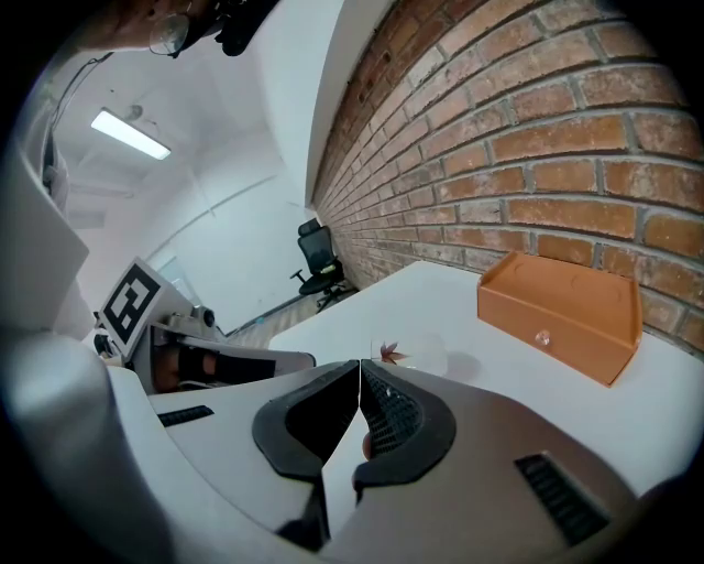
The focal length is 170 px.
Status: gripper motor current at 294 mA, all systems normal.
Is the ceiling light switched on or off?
The ceiling light is switched on.
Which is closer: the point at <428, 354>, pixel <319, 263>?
the point at <428, 354>
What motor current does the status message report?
The reported gripper motor current is 294 mA.
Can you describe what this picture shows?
A fisheye view past a gripper's black-tipped jaws shows a white table with an orange-brown box and a small leaf-shaped decoration, beside a brick wall, with an office chair in the background.
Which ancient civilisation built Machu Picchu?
The Inca
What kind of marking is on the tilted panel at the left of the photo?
It has a black-and-white square marker pattern, like a fiducial tag.
